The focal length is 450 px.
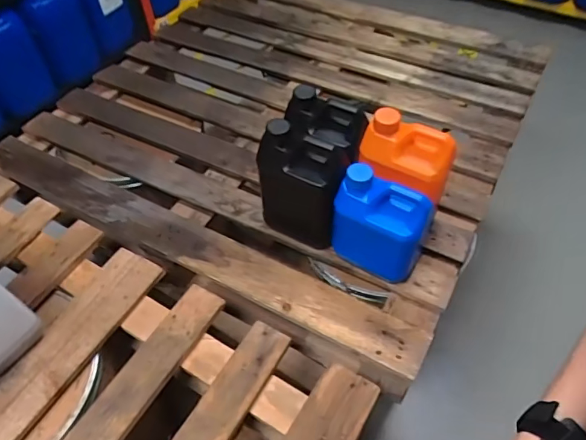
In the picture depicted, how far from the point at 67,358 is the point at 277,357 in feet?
1.212

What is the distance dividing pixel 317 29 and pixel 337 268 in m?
0.901

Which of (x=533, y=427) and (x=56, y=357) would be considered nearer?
(x=533, y=427)

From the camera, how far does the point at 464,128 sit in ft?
3.695

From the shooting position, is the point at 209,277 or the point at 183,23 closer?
the point at 209,277

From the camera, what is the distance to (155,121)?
1.201m

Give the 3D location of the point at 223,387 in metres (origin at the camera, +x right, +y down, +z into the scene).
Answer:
(-0.115, 0.276, 0.740)

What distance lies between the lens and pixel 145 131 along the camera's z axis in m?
1.179

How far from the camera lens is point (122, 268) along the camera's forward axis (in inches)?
35.30

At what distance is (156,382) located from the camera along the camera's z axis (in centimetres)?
75.0

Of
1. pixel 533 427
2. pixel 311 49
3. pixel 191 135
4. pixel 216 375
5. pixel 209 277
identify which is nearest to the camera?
pixel 533 427

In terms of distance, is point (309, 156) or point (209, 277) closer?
point (309, 156)

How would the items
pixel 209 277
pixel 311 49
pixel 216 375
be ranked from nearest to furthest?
pixel 216 375 < pixel 209 277 < pixel 311 49

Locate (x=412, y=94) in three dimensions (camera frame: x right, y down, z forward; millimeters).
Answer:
(315, -331, 1211)

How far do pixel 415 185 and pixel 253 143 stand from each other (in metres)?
0.473

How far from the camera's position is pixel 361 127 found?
2.779ft

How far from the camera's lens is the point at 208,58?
1.371m

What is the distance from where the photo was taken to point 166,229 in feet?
3.120

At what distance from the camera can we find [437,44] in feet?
4.475

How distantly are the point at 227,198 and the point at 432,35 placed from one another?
88.8 centimetres

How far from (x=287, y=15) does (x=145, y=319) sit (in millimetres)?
1126

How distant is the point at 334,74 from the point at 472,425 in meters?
1.135

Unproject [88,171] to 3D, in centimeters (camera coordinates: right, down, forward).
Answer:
(-50.3, -12.0, 112.1)
